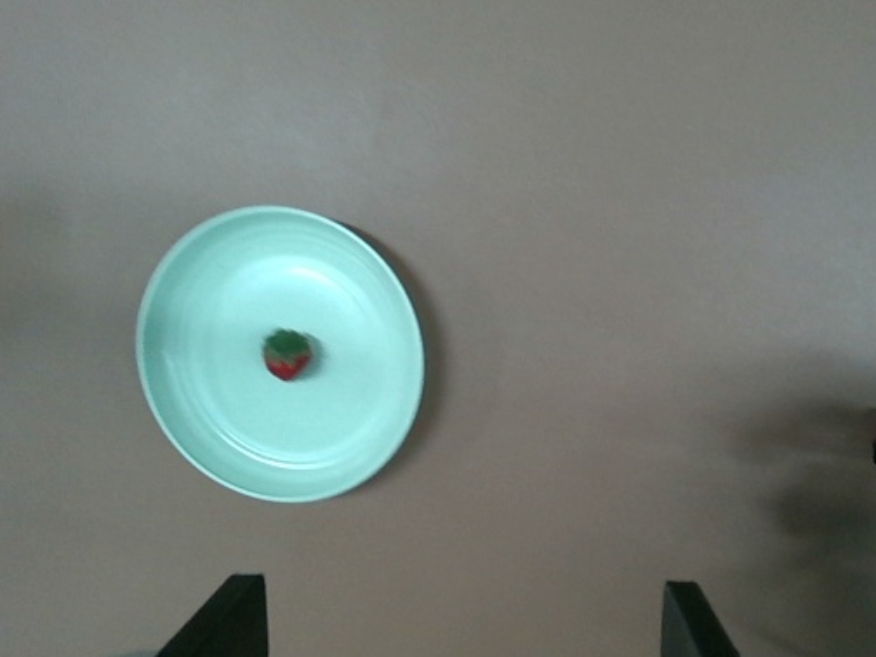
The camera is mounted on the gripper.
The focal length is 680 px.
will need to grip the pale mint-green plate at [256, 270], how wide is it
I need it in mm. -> Best guess: 199 millimeters.
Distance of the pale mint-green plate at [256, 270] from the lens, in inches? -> 18.1 inches from the camera.
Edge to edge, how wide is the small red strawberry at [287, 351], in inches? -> Probably around 1.3 inches.
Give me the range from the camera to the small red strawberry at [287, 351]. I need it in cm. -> 44.1 centimeters from the camera.
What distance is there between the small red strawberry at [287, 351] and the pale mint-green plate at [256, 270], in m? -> Straight line: 0.065 meters.
